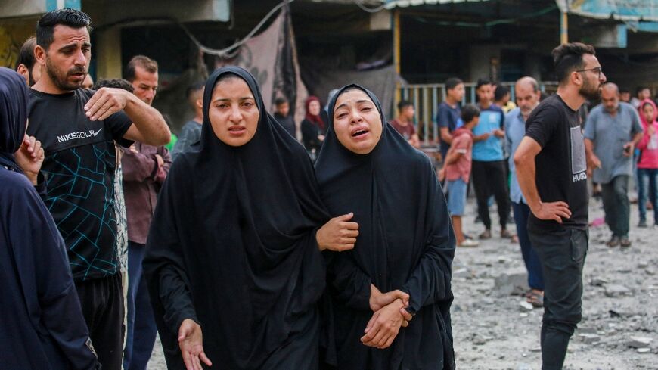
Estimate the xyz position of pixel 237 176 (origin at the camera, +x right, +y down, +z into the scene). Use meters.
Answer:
(-0.35, -0.03, 3.34)

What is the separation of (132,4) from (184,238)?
8.93 m

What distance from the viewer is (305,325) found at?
134 inches

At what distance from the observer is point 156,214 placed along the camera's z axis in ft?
11.1

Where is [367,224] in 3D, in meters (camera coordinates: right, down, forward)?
(0.15, 0.16, 3.49)

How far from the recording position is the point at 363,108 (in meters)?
3.56

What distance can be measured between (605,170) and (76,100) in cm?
796

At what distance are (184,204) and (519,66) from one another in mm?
16376

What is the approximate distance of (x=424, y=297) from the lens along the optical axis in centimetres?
343

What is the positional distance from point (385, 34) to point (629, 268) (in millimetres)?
7012

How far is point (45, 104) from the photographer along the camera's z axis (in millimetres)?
3502

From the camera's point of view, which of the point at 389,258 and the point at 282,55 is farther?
the point at 282,55

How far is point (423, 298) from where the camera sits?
3.42 meters

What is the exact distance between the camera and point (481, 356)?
5.96 metres

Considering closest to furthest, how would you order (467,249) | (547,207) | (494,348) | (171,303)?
(171,303), (547,207), (494,348), (467,249)

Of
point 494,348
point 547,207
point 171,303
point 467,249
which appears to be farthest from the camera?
point 467,249

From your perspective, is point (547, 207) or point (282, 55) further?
point (282, 55)

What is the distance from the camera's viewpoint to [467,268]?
30.0 ft

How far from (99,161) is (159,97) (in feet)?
30.5

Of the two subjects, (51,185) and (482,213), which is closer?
(51,185)

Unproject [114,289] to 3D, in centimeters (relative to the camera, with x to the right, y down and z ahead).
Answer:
(-89, 43, 366)

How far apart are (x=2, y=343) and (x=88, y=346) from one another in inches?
10.8

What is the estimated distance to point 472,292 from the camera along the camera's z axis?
805 cm
